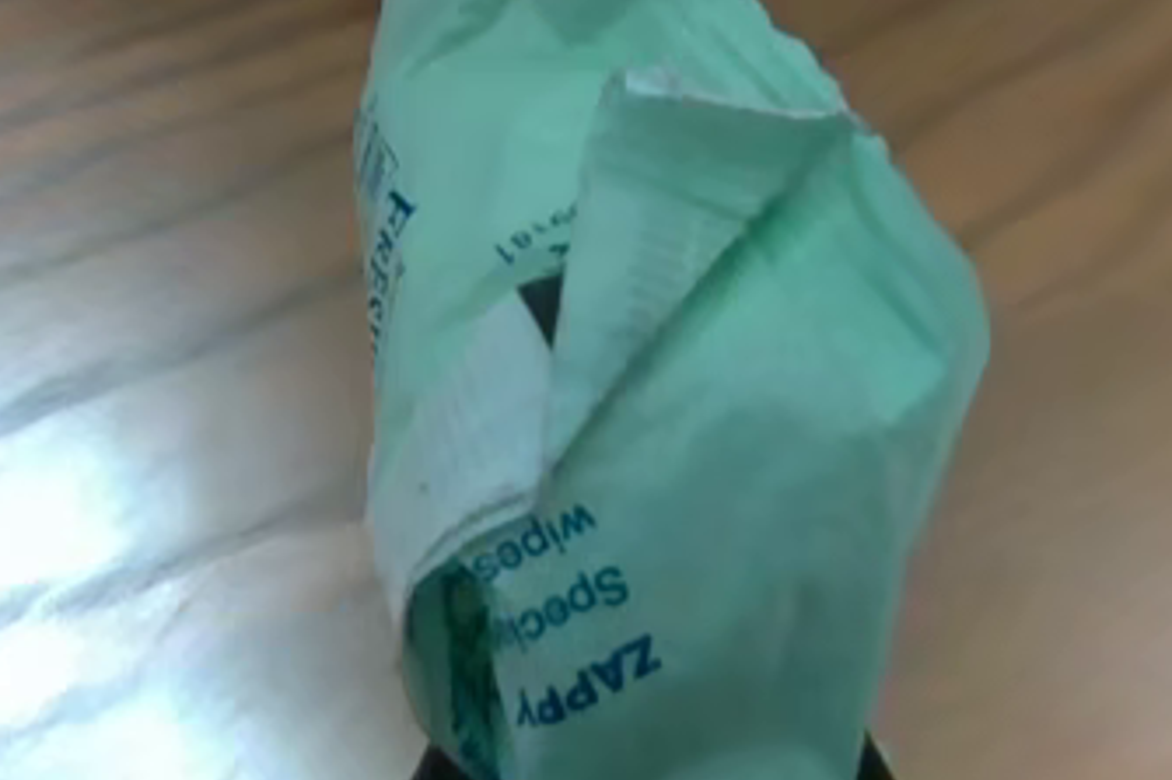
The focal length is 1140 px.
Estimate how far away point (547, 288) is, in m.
0.07
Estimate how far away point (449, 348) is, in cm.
7.0
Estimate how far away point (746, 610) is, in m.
0.07
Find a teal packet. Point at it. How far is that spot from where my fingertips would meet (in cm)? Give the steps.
Where the fingertips would meet: pixel (613, 702), depth ~ 9.5 cm
Teal packet: pixel (683, 337), depth ~ 6.7 cm
Ahead = object depth - fingertip depth = 6.7 - 9.5 = -2.8 cm
Right of the fingertips ~ 0.4 cm
Down from the fingertips ~ -3.2 cm
Total distance = sqrt(ahead**2 + right**2 + down**2) = sqrt((-2.8)**2 + 0.4**2 + (-3.2)**2) = 4.3 cm
